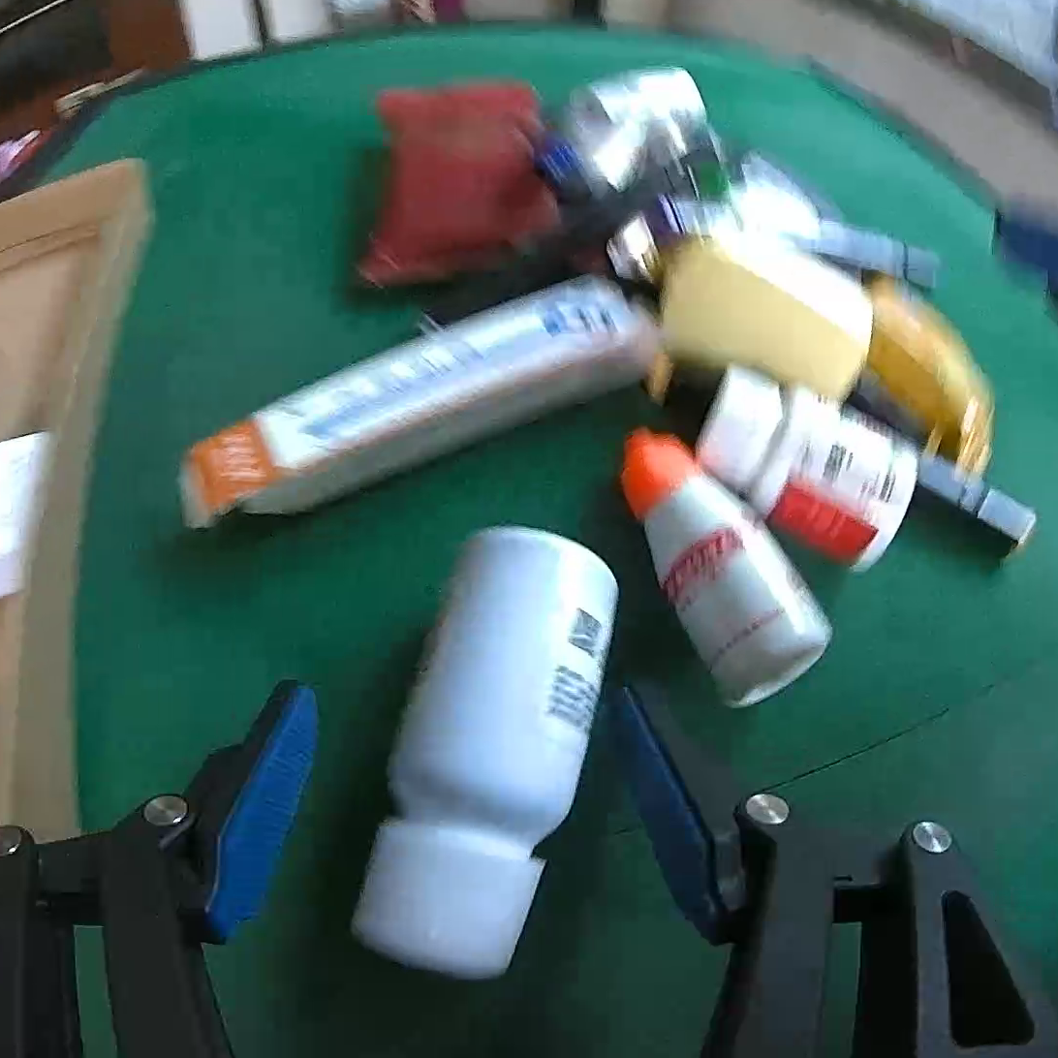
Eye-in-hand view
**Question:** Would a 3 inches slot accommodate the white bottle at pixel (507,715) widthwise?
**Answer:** yep

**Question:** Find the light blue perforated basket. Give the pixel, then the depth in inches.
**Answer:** I don't see a light blue perforated basket.

